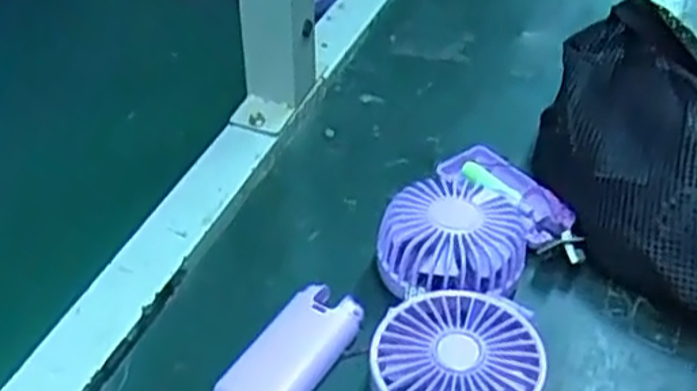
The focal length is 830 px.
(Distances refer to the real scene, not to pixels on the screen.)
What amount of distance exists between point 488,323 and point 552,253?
101mm

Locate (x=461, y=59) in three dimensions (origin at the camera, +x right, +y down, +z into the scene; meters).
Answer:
(0.094, -0.114, 0.698)

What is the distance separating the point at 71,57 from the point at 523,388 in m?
0.967

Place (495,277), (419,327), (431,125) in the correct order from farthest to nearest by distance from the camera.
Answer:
(431,125) > (495,277) > (419,327)

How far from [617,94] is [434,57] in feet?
0.608

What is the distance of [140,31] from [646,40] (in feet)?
2.490

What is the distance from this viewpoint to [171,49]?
1.132 metres

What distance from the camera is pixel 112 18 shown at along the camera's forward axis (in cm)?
114.3

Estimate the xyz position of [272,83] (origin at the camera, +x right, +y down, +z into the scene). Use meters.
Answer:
(-0.056, -0.083, 0.621)

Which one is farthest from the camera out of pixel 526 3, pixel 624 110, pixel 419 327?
pixel 526 3

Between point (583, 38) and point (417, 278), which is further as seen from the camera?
point (583, 38)

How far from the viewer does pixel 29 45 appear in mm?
1194

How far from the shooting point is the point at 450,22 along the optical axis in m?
0.724

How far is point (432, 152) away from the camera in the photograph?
60.6cm

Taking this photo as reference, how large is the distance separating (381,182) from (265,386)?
0.639 feet

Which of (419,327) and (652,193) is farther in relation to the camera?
(652,193)

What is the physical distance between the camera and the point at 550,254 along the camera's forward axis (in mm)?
518

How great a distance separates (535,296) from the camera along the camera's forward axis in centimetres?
51.3

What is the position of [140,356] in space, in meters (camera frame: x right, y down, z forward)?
(-0.117, 0.090, 0.469)

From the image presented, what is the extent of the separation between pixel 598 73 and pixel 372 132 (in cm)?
17.0

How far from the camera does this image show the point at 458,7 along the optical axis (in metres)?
0.743

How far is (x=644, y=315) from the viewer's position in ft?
1.589

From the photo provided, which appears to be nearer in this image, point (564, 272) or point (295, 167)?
point (564, 272)
